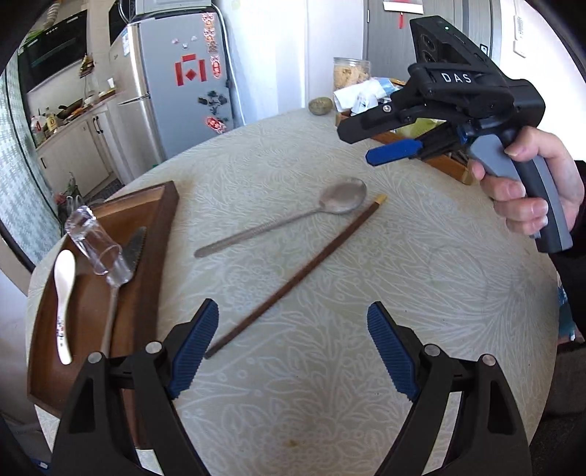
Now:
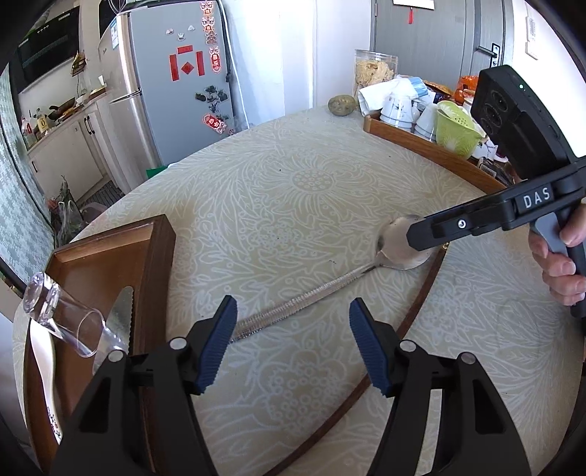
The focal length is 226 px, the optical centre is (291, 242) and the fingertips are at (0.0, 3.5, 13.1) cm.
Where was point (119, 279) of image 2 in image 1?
[135, 224]
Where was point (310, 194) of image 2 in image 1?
[278, 170]
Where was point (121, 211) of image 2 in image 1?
[136, 186]
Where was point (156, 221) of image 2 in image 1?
[166, 185]
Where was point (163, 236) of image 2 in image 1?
[171, 195]
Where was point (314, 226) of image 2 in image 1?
[276, 188]
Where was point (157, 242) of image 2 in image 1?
[166, 199]
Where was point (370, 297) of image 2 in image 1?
[308, 228]
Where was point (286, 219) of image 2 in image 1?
[258, 185]
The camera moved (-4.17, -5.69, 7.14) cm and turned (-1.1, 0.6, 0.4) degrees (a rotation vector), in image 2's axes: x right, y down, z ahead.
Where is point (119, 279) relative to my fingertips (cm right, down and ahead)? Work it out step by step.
In image 1: (135, 224)
Lens distortion: too large to triangulate
Depth: about 15.2 cm
Right of the camera: about -14.9 cm
Down from the camera: about 3.2 cm
From the fingertips = (right, down, depth) - fingertips = (-14.9, 3.2, 15.2) - (0.0, 3.5, 13.1) = (-14.9, -0.3, 2.1) cm
If I closed now, would that point be between the fingertips? no
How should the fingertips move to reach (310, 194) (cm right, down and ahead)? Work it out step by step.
In image 1: (278, 170)
Lens distortion: small
Corrected for the turn = (278, 170) rotated by (1.1, -0.6, -0.4) degrees = (275, 165)
Parallax in x = 275 - 310 = -35 px
Pixels from centre = 275 - 291 = -16 px
Depth = (focal length * move right - pixels from centre * move ahead) / parallax = (226 * (-4.17) - (-16) * 7.14) / (-35) = (-942.42 - (-114.24)) / (-35) = -828.18 / (-35) = 23.7 cm
Right of the camera = (x - centre x) * depth / focal length = (310 - 291) * 23.7 / 226 = 2.0 cm
Down from the camera = (y - centre y) * depth / focal length = (194 - 242) * 23.7 / 226 = -5.0 cm
From the fingertips = (right, down, depth) - fingertips = (2.0, -5.0, 23.7) - (0.0, 3.5, 13.1) = (2.0, -8.5, 10.6) cm
If I closed now, would that point be between the fingertips? no
